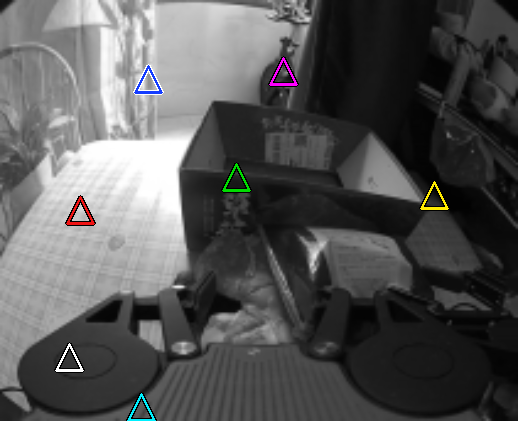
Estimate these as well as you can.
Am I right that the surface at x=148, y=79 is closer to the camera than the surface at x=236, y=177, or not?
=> nope
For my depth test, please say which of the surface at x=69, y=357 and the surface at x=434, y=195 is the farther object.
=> The surface at x=434, y=195, it's more distant.
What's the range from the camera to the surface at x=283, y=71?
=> The depth is 1433 mm.
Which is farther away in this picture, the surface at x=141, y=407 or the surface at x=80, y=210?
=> The surface at x=80, y=210, by depth.
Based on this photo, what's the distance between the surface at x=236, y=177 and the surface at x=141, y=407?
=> Roughly 209 mm.
